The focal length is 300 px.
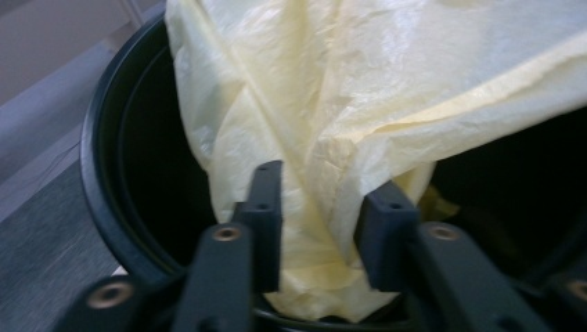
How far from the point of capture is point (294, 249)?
107 mm

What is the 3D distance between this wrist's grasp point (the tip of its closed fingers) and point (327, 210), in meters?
0.019

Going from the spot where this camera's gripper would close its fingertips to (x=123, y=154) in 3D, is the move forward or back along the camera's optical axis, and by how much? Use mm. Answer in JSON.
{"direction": "forward", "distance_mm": 43}

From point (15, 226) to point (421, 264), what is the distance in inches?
63.63

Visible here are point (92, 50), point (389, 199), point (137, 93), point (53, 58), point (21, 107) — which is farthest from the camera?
point (92, 50)

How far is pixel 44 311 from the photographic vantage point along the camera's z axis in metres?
0.990

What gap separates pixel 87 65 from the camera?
5.832 ft

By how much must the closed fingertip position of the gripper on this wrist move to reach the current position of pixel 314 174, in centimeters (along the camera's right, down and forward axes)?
(-0.2, -0.5, -1.3)

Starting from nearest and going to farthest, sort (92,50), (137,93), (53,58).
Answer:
(137,93), (53,58), (92,50)

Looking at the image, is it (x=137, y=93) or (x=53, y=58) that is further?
(x=53, y=58)

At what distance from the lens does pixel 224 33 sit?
0.160 meters

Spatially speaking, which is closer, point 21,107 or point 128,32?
point 128,32

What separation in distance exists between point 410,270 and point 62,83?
2.174m

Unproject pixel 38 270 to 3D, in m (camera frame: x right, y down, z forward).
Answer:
(-0.921, 0.376, 1.076)

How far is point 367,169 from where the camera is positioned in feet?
0.282

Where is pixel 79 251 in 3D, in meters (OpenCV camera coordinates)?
(-0.789, 0.313, 1.101)

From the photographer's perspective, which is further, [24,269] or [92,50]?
[92,50]

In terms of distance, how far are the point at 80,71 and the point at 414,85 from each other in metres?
2.168

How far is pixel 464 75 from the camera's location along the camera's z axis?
9.6 cm

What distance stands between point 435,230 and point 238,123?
0.096m

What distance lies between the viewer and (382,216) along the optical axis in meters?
0.074

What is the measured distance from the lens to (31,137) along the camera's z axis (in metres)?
1.479

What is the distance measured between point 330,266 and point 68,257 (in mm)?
1326

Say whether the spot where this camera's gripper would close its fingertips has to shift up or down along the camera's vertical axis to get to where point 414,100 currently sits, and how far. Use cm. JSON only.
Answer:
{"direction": "up", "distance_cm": 2.8}

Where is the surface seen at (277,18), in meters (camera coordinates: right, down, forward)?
(-0.008, -0.077, 0.156)

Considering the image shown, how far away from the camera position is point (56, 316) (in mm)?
979

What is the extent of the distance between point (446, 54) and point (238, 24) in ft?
0.355
